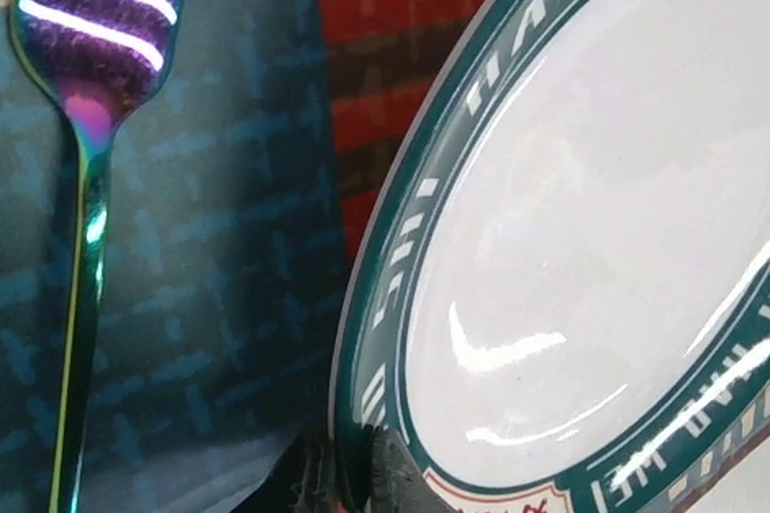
Please find the distance between the iridescent spoon @ (94, 15) and the gripper's fingertips.
~90 mm
